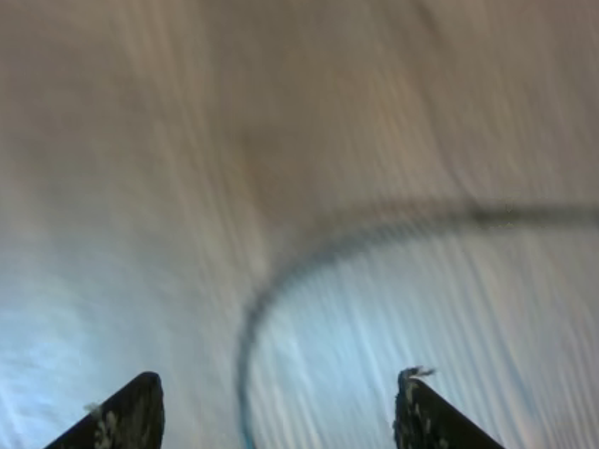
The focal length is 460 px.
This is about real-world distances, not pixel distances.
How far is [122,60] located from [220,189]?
0.086m

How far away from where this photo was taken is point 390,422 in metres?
0.263

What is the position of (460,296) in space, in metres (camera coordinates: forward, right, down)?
(0.260, 0.090, 0.041)

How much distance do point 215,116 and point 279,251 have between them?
0.265 ft

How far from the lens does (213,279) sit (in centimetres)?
25.4

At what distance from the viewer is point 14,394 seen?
0.832 feet

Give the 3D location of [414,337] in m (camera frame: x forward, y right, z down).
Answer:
(0.261, 0.065, 0.064)

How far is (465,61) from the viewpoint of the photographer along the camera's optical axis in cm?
25.3

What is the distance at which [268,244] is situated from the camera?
0.833 feet

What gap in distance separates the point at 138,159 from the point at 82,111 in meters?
0.039

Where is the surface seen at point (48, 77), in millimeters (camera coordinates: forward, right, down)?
(244, -136, -79)

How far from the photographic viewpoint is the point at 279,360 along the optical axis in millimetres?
258

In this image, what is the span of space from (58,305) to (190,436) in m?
0.106

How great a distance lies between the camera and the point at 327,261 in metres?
0.256

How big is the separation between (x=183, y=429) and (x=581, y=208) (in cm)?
25.7

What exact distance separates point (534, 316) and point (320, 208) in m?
0.136

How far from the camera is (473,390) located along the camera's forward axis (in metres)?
0.264

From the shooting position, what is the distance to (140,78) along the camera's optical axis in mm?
246
